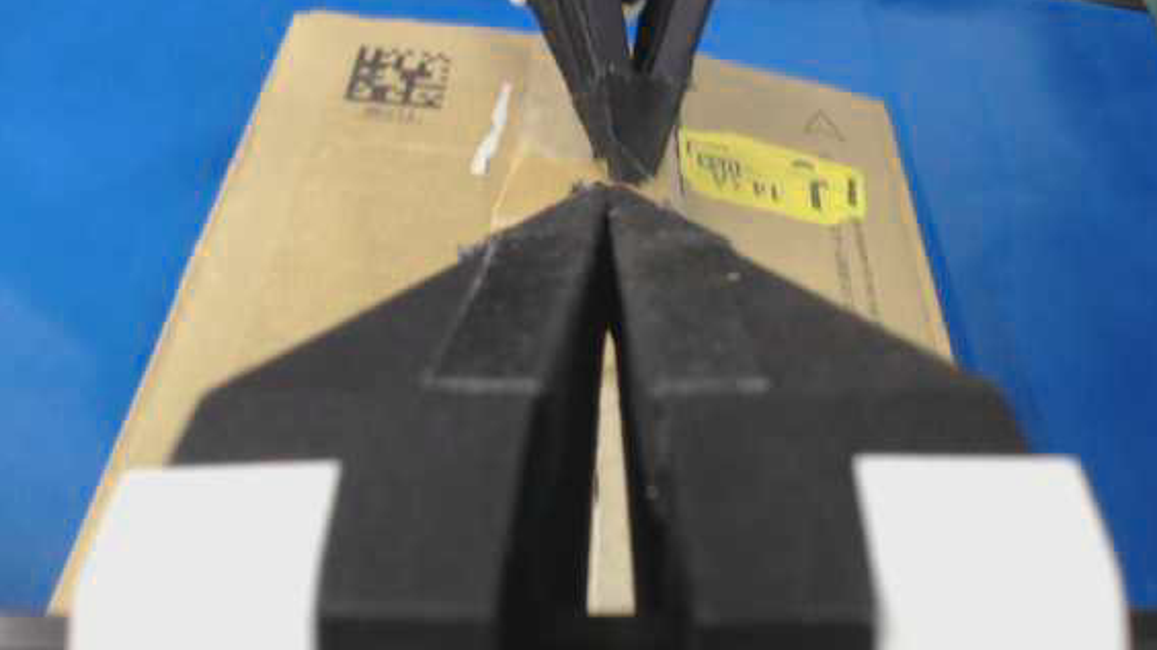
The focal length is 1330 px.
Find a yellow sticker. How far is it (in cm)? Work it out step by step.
Pixel: (737, 169)
Opposite edges: (680, 155), (865, 201)
Apparent size = √((865 − 680)² + (201 − 155)²) = 191 px
Actual size ≈ 6.0 cm
Distance from the camera = focal length × actual size / apparent size = 1330 × 6.0 / 191 = 41.8 cm
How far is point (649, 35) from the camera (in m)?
0.364
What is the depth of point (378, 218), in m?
0.370
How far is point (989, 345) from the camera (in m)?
0.536
